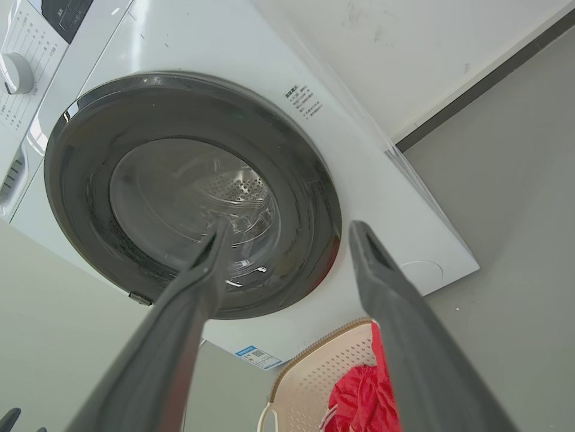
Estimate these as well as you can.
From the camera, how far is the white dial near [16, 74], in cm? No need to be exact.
39

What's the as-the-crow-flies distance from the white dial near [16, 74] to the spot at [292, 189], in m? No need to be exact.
0.42

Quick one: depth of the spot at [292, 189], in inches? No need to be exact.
18

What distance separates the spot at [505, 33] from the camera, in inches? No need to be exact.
33

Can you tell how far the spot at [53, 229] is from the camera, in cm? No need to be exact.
56

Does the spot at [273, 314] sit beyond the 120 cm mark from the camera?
No.

